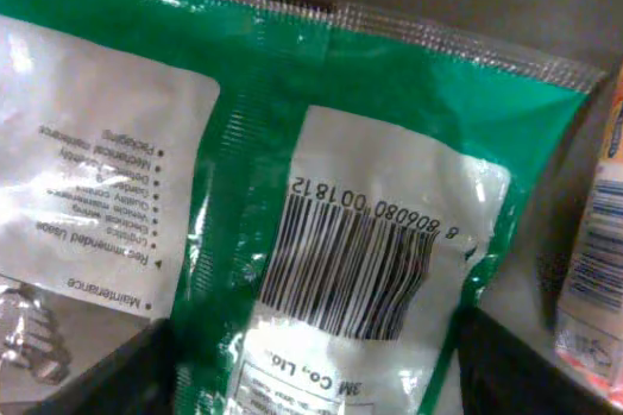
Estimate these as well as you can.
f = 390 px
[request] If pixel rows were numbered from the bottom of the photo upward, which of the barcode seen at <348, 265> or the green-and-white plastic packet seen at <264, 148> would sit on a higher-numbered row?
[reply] The green-and-white plastic packet
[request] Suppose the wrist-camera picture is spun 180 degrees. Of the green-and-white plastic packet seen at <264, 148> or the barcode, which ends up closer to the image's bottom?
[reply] The green-and-white plastic packet
